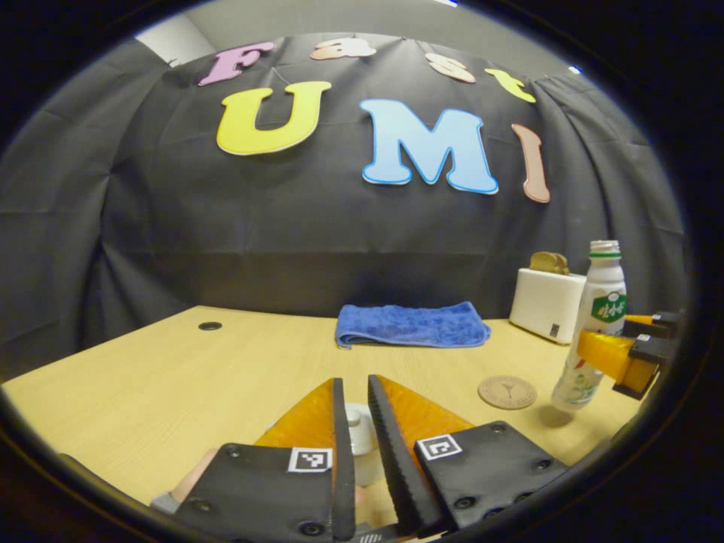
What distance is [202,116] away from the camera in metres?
0.507

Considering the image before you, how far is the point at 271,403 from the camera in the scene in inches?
9.31

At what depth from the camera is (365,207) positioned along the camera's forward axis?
0.567m

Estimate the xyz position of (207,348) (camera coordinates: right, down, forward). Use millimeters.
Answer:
(-288, 168, 362)

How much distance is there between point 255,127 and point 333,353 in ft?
2.322

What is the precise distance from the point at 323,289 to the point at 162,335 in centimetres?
41.8

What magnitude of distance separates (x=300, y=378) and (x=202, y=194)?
1.959ft

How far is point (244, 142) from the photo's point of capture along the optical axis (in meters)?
0.523

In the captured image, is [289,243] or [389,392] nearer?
[389,392]

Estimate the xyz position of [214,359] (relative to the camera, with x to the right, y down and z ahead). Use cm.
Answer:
(-24.6, 17.3, 32.5)

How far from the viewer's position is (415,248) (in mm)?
577

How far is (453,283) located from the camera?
59.0cm

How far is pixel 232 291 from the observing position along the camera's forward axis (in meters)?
0.600

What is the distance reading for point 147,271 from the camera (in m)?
0.543

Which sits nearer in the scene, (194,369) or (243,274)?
(194,369)

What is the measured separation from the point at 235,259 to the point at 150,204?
378mm

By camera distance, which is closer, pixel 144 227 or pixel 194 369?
pixel 194 369

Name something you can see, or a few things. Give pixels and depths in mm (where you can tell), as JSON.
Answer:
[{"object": "teapot lid", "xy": [358, 424]}, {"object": "wooden table", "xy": [159, 392], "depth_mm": 187}, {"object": "folded blue towel", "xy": [412, 324], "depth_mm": 495}, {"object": "round cork coaster", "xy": [507, 392], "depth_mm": 241}, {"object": "bottle", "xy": [599, 286]}]
